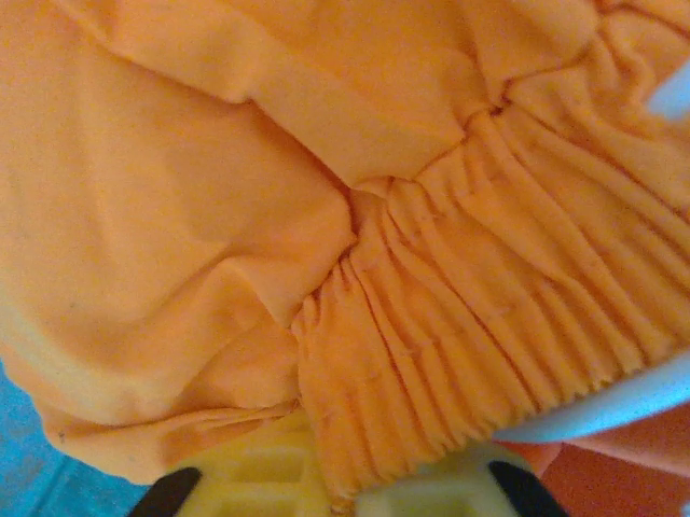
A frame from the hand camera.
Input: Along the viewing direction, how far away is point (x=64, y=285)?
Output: Somewhere near 9.2 centimetres.
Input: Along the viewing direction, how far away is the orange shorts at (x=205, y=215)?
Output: Somewhere near 8.8 centimetres.
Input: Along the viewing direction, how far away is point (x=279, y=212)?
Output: Somewhere near 9.0 centimetres.
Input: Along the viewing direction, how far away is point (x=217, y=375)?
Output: Somewhere near 9.8 centimetres.
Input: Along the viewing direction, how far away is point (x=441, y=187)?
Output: Somewhere near 8.1 centimetres.
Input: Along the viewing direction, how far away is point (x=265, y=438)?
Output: Somewhere near 7.3 centimetres.
